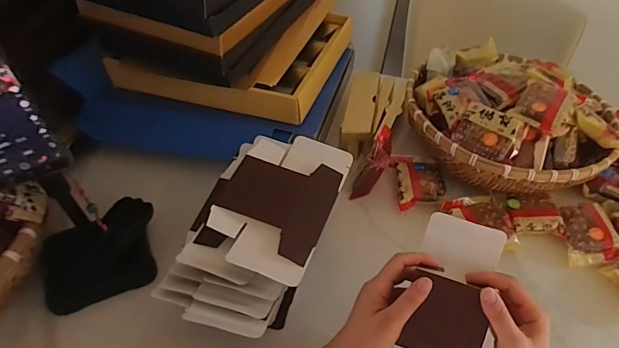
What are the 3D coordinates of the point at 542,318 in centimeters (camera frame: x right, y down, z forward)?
(23.3, 14.4, 37.7)

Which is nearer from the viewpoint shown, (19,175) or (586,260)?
(19,175)

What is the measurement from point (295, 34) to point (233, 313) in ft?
1.74

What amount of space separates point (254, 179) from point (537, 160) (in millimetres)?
405

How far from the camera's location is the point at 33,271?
57.4 cm

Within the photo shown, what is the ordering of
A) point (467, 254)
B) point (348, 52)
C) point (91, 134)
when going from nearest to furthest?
point (467, 254) → point (91, 134) → point (348, 52)

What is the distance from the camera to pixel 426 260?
0.43m

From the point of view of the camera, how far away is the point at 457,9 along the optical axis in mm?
1005

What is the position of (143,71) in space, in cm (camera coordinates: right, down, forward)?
(-26.7, -16.8, 73.3)

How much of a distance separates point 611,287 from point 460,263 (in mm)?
273

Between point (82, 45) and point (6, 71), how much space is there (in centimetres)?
39.2

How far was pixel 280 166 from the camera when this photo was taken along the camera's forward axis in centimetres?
54.1

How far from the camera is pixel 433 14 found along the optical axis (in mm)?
1035

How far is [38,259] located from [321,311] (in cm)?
37.6

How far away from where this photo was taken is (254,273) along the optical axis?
18.55 inches

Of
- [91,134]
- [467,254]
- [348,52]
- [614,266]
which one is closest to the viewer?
[467,254]

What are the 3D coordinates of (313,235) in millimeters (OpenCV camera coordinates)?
(8, 74, 489)

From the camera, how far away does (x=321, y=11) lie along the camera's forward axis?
85.5cm

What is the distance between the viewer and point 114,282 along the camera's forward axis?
57.4cm

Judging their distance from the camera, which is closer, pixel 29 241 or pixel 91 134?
pixel 29 241

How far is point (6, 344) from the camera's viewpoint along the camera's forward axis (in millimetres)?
532

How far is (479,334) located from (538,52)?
2.765 feet
